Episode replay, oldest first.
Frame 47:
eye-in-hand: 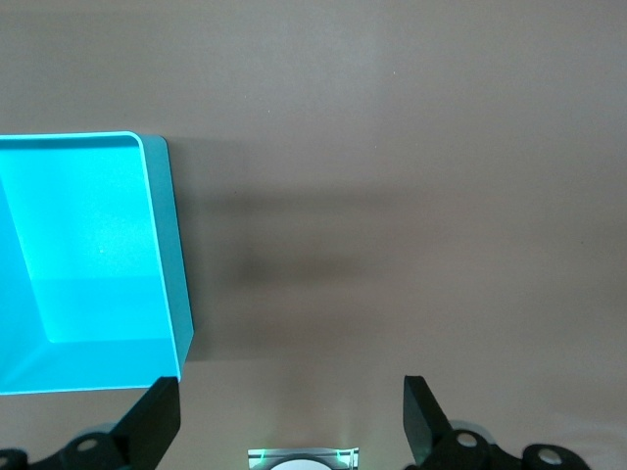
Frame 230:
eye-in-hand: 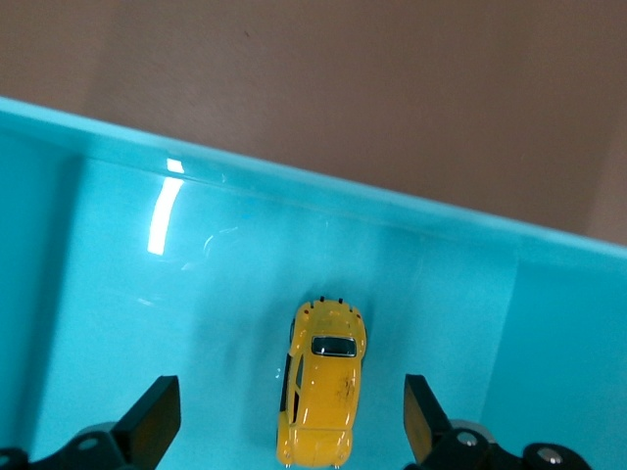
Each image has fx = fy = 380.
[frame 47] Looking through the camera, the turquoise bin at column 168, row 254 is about 0.476 metres away.
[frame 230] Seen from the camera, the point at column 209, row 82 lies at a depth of 0.225 metres.
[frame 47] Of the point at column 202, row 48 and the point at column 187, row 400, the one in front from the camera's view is the point at column 202, row 48.
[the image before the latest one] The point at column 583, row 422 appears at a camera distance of 0.683 metres.
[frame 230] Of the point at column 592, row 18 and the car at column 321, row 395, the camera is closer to the car at column 321, row 395.
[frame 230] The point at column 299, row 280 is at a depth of 0.243 metres.
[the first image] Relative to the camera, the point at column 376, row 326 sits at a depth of 0.599 metres.
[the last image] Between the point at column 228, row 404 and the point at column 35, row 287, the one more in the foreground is the point at column 35, row 287.
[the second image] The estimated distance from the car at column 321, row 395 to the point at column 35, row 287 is 0.170 metres.
